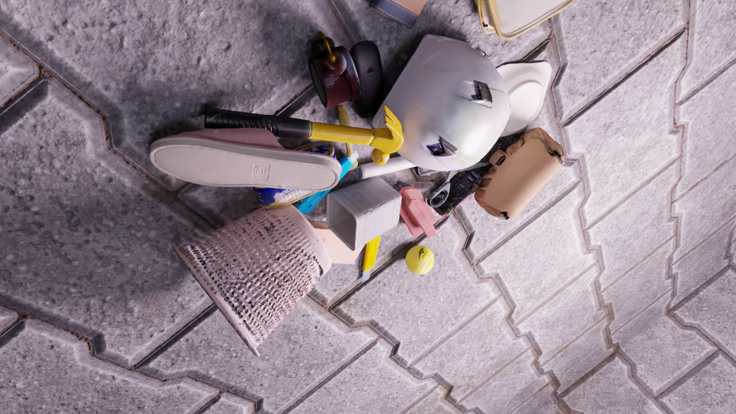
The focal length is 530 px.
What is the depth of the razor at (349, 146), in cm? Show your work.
Edges: (340, 104), (355, 168)
True span across the view ~ 11.2 cm
Apparent span = sqrt((355 - 340)**2 + (168 - 104)**2) = 66 px
Distance from the camera = focal length * true span / apparent span = 530 * 11.2 / 66 = 89.9 cm
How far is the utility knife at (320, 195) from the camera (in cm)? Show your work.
Edges: (299, 211), (358, 153)
True span across the view ~ 14.4 cm
Apparent span = sqrt((358 - 299)**2 + (211 - 153)**2) = 83 px
Distance from the camera = focal length * true span / apparent span = 530 * 14.4 / 83 = 92.0 cm
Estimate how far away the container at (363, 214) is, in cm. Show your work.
Edges: (331, 230), (393, 188)
True span across the view ~ 14.0 cm
Apparent span = sqrt((393 - 331)**2 + (230 - 188)**2) = 75 px
Distance from the camera = focal length * true span / apparent span = 530 * 14.0 / 75 = 98.9 cm
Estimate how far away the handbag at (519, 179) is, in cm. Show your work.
Edges: (548, 134), (481, 207)
True span across the view ~ 20.6 cm
Apparent span = sqrt((548 - 481)**2 + (207 - 134)**2) = 99 px
Distance from the camera = focal length * true span / apparent span = 530 * 20.6 / 99 = 110.3 cm
